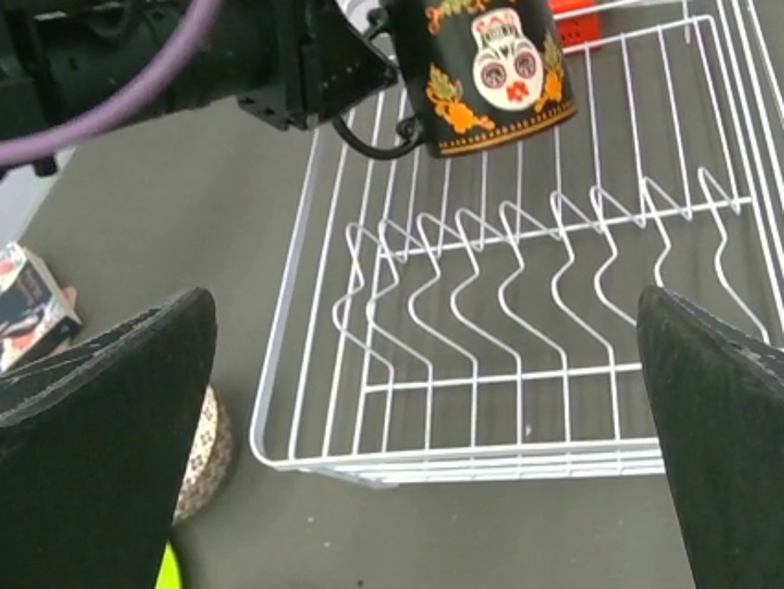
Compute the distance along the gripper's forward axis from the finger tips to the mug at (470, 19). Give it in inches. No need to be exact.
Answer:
10 in
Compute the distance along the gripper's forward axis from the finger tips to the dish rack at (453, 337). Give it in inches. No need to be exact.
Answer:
7 in
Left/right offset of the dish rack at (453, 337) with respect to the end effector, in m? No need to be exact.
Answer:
right: 0.01 m
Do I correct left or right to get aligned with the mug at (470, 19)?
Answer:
right
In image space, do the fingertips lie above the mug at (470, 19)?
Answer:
no
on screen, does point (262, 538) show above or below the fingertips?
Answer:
below
